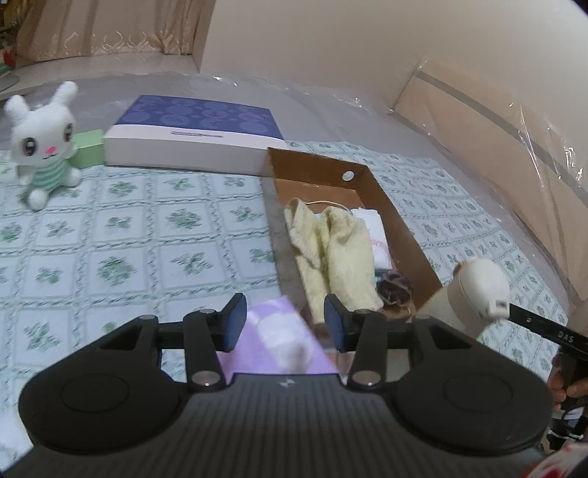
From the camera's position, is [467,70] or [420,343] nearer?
[420,343]

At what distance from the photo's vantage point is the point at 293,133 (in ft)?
2.401

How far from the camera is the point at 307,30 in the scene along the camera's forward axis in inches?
41.55

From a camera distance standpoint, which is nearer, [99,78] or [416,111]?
[99,78]

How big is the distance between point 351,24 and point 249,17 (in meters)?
0.535

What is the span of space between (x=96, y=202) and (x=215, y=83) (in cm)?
81.0

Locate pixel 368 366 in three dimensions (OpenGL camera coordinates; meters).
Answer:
(0.022, -0.036, -0.065)

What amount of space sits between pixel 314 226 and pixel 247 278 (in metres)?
0.113

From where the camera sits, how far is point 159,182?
434 millimetres

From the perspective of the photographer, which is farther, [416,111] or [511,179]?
[416,111]

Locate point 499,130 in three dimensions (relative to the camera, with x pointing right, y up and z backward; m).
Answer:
(1.056, 0.510, -0.979)

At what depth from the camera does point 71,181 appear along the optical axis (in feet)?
1.161

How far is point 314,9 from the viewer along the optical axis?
981 millimetres

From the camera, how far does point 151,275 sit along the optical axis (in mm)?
303

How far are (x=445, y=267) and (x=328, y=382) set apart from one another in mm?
509

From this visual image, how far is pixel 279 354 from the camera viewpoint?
7.89 inches

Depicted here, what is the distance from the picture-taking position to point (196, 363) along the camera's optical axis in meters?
0.067
